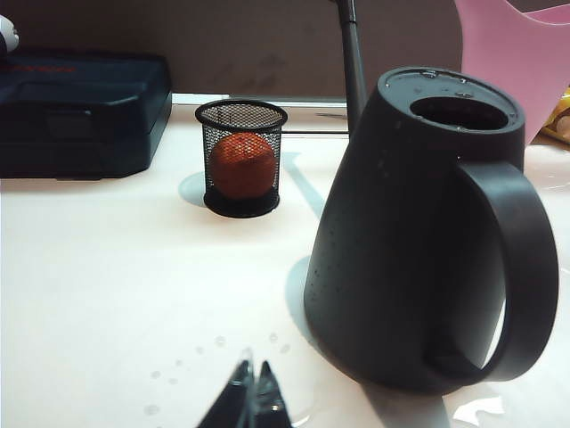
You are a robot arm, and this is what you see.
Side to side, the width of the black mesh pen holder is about 7 centimeters.
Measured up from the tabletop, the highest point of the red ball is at 8 centimeters.
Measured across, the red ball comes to 6 centimeters.
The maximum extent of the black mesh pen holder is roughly 13 centimeters.
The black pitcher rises 17 centimeters from the tabletop.
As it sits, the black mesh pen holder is 9 centimeters tall.
